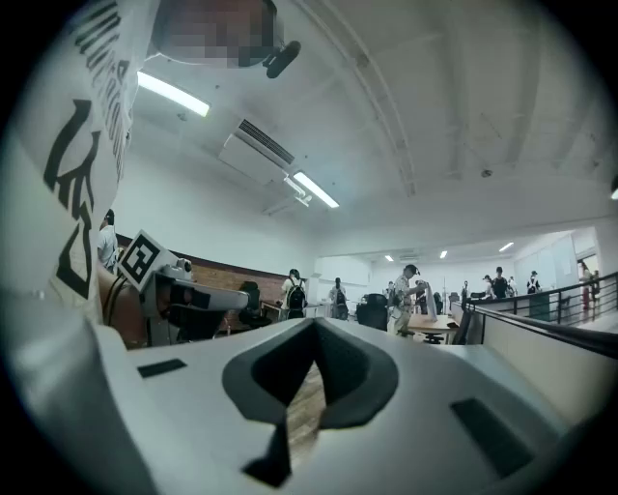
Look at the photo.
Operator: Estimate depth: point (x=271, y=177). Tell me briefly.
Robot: Point (x=271, y=177) sits about 2.17 m away.
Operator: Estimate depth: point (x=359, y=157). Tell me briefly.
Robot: Point (x=359, y=157) sits about 2.32 m away.
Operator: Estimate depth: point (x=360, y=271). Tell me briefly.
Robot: Point (x=360, y=271) sits about 5.71 m away.
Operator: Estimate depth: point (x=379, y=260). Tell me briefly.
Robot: Point (x=379, y=260) sits about 5.96 m away.
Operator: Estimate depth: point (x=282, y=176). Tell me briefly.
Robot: Point (x=282, y=176) sits about 2.15 m away.
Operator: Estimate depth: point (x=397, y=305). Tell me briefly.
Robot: Point (x=397, y=305) sits about 2.12 m away.
